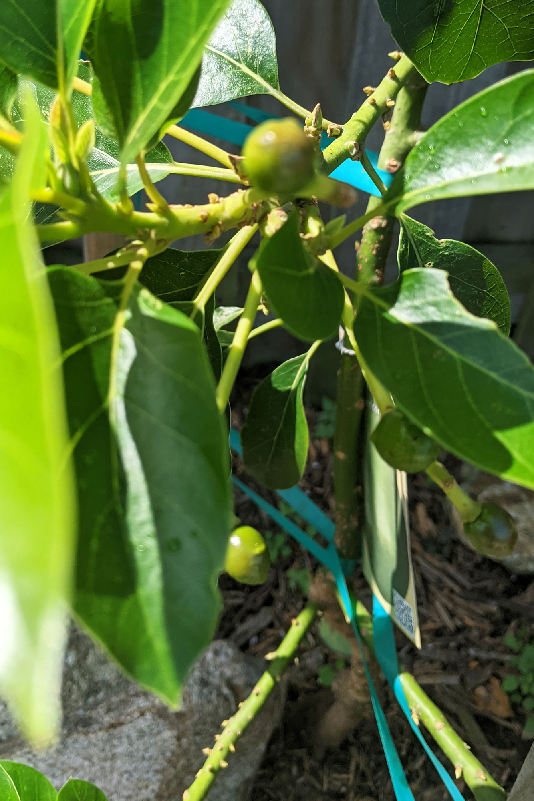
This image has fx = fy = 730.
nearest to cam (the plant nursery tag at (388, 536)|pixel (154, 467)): Pixel (154, 467).
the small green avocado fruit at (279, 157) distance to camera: 8 inches.
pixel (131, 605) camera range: 7 inches.
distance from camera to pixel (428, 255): 14 inches.
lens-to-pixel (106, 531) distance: 8 inches.
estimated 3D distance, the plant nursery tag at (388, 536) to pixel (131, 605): 9 inches.
